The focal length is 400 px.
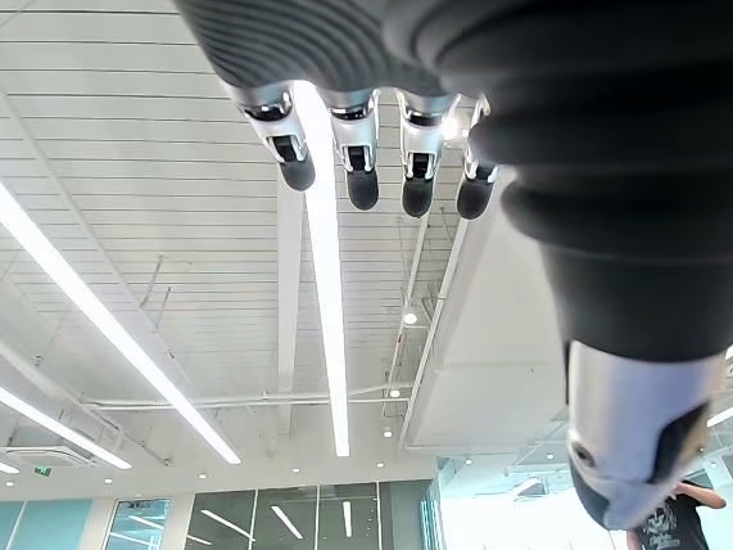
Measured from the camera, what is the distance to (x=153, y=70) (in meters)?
1.771

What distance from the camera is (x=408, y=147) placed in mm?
163

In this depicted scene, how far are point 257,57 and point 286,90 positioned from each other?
0.023 m

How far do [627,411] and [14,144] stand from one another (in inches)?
101.56

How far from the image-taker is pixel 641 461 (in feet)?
0.236

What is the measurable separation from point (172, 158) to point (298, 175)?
2187mm

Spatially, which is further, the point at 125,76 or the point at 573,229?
the point at 125,76

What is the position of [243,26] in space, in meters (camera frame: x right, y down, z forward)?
(-0.023, -0.046, 0.080)

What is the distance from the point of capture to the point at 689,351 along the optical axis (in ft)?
0.195

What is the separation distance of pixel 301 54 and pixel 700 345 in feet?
0.292

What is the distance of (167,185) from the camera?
2.196 m

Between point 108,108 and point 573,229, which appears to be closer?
point 573,229

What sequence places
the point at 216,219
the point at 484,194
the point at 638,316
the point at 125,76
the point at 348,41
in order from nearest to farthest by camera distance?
the point at 638,316 → the point at 348,41 → the point at 484,194 → the point at 125,76 → the point at 216,219

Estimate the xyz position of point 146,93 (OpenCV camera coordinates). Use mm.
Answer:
(-933, -770, 1843)

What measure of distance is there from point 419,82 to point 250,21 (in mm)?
35

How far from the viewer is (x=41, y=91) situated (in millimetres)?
1813

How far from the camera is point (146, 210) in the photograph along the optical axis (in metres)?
2.303

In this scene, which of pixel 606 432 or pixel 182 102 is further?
pixel 182 102

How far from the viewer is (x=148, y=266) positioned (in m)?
2.627

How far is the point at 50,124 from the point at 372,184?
7.582 feet

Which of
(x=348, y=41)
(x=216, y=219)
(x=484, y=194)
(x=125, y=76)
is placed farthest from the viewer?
(x=216, y=219)

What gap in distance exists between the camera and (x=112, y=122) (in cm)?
192.9

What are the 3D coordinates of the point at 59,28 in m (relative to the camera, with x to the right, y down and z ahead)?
(-1.151, -0.920, 1.641)
